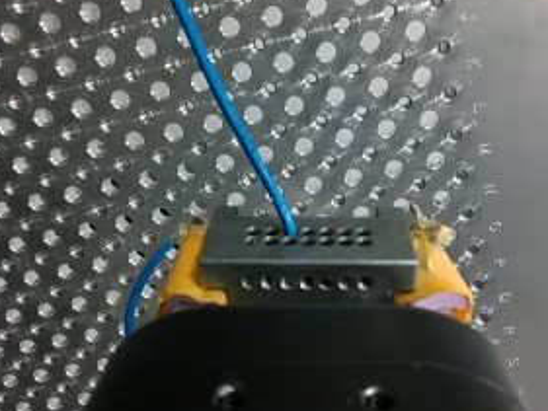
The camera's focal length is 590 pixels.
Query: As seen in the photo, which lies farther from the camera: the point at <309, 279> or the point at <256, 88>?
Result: The point at <256, 88>.
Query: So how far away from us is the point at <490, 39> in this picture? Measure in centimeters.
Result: Around 28.3 cm.
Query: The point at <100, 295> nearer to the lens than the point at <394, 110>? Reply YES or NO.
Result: NO.
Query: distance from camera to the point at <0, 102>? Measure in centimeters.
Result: Around 32.1 cm.
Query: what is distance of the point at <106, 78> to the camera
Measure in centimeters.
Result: Around 31.1 cm.
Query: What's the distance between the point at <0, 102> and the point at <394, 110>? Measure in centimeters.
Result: Around 20.6 cm.
